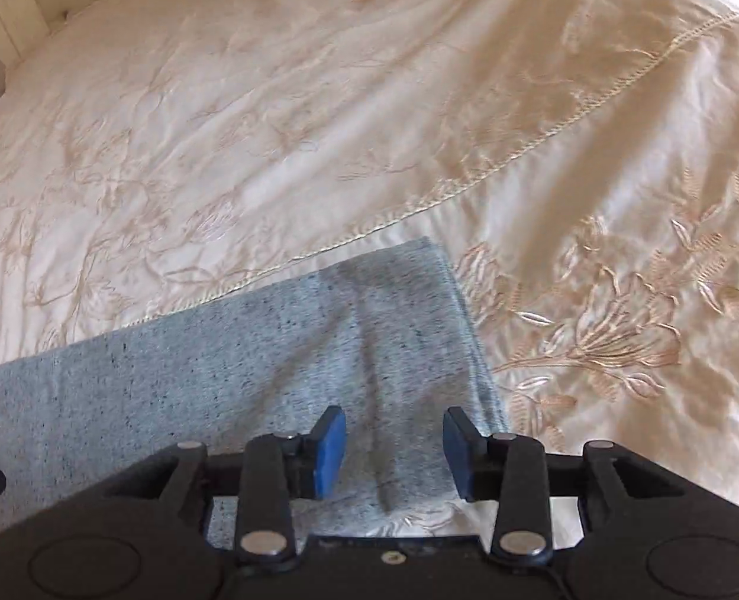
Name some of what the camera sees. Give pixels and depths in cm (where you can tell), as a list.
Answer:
- embroidered bedspread (385, 99): 35.4 cm
- pants (220, 370)

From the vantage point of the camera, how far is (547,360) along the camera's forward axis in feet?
0.614

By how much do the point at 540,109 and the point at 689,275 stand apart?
0.504 ft

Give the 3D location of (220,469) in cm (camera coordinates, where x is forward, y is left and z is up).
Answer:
(8.1, 3.1, -3.4)

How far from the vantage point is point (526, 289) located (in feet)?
0.678

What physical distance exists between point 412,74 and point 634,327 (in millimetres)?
299

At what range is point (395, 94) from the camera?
0.351 m

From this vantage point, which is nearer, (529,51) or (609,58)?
(609,58)

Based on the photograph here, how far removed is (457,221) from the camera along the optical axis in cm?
24.0

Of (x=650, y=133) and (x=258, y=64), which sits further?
(x=258, y=64)

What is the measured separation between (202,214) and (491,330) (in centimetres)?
23.6

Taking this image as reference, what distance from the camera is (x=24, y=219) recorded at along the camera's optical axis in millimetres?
403

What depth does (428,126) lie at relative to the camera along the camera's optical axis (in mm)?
315

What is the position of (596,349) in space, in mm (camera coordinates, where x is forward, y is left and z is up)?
(178, -103, -22)

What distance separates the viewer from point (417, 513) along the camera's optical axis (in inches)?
5.91

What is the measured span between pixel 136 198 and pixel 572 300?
0.384m

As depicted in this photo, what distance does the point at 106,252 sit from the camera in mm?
334
